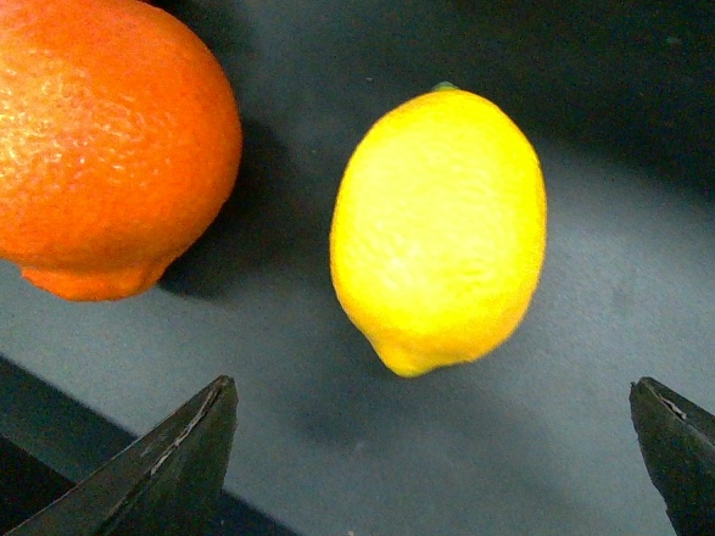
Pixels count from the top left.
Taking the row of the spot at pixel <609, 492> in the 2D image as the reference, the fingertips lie above it.
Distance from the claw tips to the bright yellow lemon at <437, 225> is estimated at 0.04 meters.
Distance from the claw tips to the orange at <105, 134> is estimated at 0.10 meters.
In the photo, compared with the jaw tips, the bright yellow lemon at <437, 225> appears higher.
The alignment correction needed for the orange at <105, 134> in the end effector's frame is 0.07 meters to the left and 0.04 meters up.
